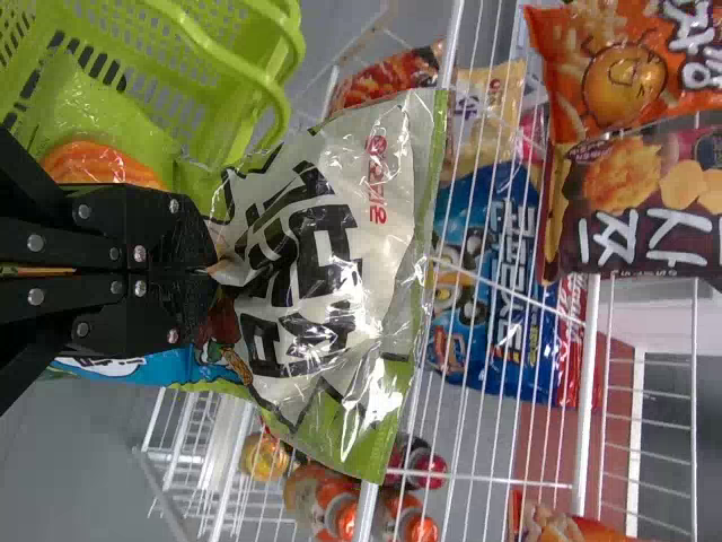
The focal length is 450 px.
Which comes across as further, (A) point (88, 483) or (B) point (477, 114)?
(A) point (88, 483)

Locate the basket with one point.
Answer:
(123,79)

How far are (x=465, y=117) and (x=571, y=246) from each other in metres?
0.258

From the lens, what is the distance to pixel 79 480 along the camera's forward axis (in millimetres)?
1050

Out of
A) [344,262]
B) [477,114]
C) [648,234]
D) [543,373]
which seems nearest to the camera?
[344,262]

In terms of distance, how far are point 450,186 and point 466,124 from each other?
10.5 centimetres

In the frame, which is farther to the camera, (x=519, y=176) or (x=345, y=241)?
(x=519, y=176)

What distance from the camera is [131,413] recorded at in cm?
113.6

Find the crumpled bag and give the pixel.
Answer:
(327, 250)

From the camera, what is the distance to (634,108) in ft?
1.463

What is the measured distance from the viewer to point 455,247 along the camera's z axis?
53.3 cm

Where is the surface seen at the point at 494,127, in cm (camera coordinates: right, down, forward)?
(17.0, -18.7, 58.5)

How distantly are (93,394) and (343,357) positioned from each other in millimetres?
1163

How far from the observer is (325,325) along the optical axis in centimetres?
15.9

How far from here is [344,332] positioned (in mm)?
161

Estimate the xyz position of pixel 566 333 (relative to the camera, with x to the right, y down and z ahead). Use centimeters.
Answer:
(21.5, 7.0, 47.4)

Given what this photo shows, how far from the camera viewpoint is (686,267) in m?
0.372

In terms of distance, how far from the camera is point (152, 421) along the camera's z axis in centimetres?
113.9
